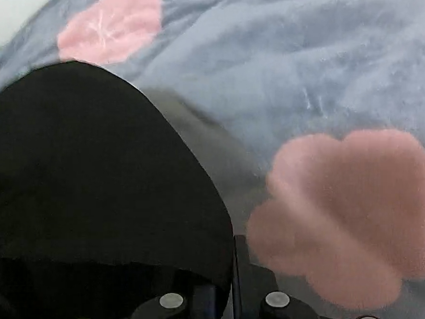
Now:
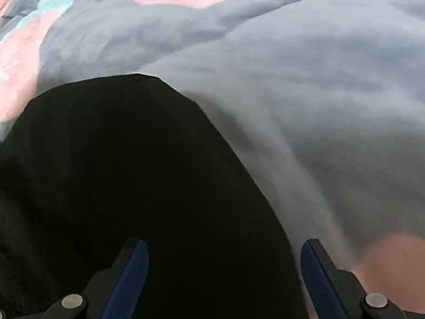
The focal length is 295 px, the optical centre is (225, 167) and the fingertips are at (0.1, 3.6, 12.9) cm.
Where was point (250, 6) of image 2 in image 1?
[155, 46]
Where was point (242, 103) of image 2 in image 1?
[163, 106]
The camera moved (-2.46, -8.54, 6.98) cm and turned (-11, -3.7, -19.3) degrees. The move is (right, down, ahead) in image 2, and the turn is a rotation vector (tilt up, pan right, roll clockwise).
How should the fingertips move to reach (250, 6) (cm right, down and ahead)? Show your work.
Match in image 1: (155, 46)
Lens distortion: large, but it mostly cancels out here
Corrected for the turn = (155, 46) rotated by (11, 3.7, 19.3) degrees = (226, -40)
Disparity in y = -40 - 6 = -46 px
Pixels from centre = -40 - 167 = -207 px
Depth = (focal length · move down - pixels from centre · move ahead) / disparity = (295 · (-8.54) - (-207) · 6.98) / (-46) = (-2519.3 - (-1444.86)) / (-46) = -1074.44 / (-46) = 23.4 cm
Right of the camera ≈ 2.2 cm
Down from the camera ≈ -14.3 cm
From the fingertips = (right, down, depth) - fingertips = (2.2, -14.3, 23.4) - (0.1, 3.6, 12.9) = (2.1, -17.9, 10.5) cm
Would the fingertips close on that exact spot? no
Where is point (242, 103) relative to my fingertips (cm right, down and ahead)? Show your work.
Match in image 1: (163, 106)
Lens distortion: small
Corrected for the turn = (163, 106) rotated by (11, 3.7, 19.3) degrees = (214, 30)
Disparity in y = 30 - 103 = -73 px
Pixels from centre = 30 - 167 = -137 px
Depth = (focal length · move down - pixels from centre · move ahead) / disparity = (295 · (-8.54) - (-137) · 6.98) / (-73) = (-2519.3 - (-956.26)) / (-73) = -1563.04 / (-73) = 21.4 cm
Right of the camera = (x - centre x) · depth / focal length = (242 - 225) · 21.4 / 295 = 1.2 cm
Down from the camera = (y - centre y) · depth / focal length = (103 - 167) · 21.4 / 295 = -4.6 cm
From the fingertips = (right, down, depth) - fingertips = (1.2, -4.6, 21.4) - (0.1, 3.6, 12.9) = (1.1, -8.2, 8.5) cm
Would the fingertips close on that exact spot? no
